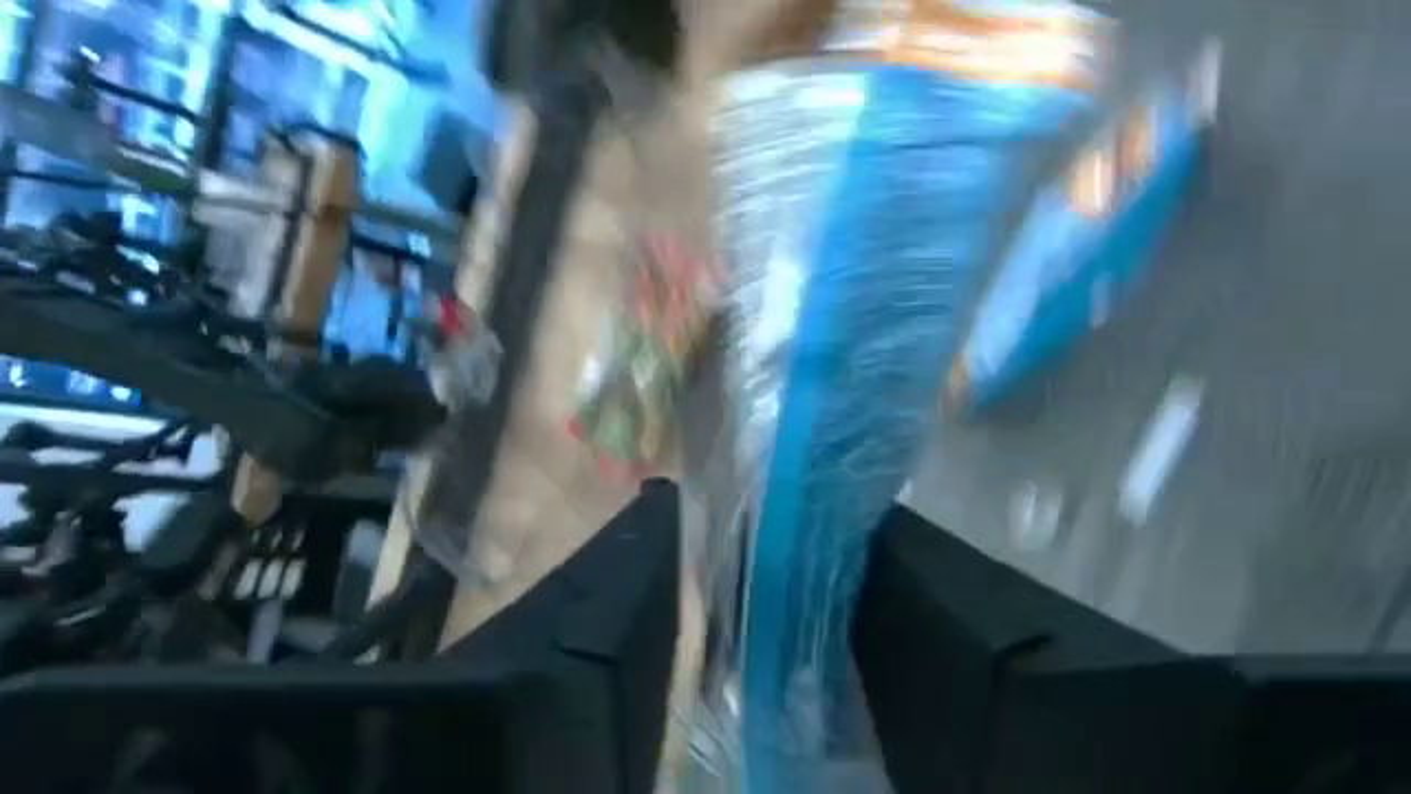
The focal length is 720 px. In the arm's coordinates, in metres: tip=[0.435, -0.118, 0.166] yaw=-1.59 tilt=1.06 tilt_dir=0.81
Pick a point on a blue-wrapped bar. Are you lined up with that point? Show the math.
Blue-wrapped bar: pixel (785, 508)
Where the gripper would land, going straight down: (1201, 553)
Offset right in the picture ≈ 0.017 m, after correcting for the viewing angle (in raw pixels, the point is left of the landing spot)
Offset up in the picture ≈ -0.001 m
Picture right, in the arm's axes = (cos(yaw), sin(yaw)) = (cos(-1.59), sin(-1.59)) = (-0.019, -1.000)
Picture up, in the arm's axes = (-sin(yaw), cos(yaw)) = (1.000, -0.019)
Move = offset right * picture right + offset up * picture up = 0.017 * (-0.019, -1.000) + (-0.001) * (1.000, -0.019) = (-0.001, -0.017) m
Goal = tip + move = (0.435, -0.118) + (-0.001, -0.017) = (0.434, -0.135) m
Length of the move = sqrt((-0.001)^2 + (-0.017)^2) = 0.017 m
Lined up (within 0.02 m)? 0.017 < 0.02, so yes
